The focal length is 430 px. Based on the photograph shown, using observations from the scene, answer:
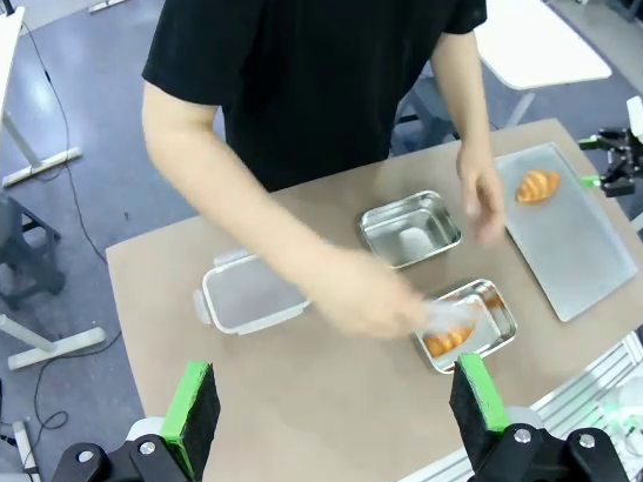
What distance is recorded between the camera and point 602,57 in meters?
2.90

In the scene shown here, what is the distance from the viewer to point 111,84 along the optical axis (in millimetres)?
2206

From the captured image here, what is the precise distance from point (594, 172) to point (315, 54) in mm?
858

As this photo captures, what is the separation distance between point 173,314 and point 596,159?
8.453 ft

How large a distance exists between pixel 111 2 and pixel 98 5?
112 millimetres

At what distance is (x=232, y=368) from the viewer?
0.70 m

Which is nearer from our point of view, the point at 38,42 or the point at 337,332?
the point at 337,332

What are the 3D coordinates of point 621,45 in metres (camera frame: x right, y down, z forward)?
(2.869, -1.918, 3.083)

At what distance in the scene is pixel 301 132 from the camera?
741 mm

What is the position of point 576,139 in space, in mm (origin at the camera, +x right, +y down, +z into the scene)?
(1605, -654, 2314)

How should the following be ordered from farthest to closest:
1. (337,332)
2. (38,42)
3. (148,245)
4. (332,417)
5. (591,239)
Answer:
(38,42) > (591,239) > (148,245) > (337,332) > (332,417)

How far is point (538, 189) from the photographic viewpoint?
88.2cm

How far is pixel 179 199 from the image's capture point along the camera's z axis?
188.4 centimetres

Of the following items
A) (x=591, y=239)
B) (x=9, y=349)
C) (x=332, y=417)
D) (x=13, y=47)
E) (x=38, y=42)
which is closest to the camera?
(x=332, y=417)

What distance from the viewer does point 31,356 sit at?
1.45m

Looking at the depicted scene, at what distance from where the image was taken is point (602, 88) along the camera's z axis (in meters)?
2.65

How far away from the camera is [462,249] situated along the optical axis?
84.1cm

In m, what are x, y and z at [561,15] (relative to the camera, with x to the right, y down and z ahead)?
(2.191, -2.100, 3.118)

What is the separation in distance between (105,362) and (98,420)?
0.781ft

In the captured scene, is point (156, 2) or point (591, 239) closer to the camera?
point (591, 239)

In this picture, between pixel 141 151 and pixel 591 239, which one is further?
pixel 141 151

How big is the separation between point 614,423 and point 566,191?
598mm

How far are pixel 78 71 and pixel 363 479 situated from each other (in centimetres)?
272.2
